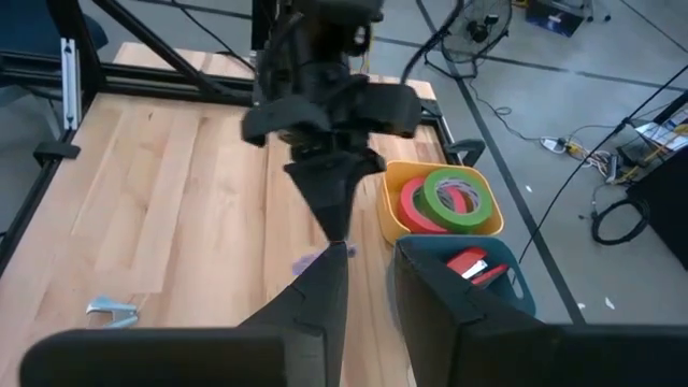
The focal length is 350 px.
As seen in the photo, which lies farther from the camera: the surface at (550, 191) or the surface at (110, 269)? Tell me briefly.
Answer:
Farther: the surface at (550, 191)
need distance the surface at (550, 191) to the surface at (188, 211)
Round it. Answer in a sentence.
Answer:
The distance is about 2.2 meters.
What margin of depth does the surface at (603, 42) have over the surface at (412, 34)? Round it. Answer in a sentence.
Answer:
The surface at (603, 42) is 0.8 meters farther back.
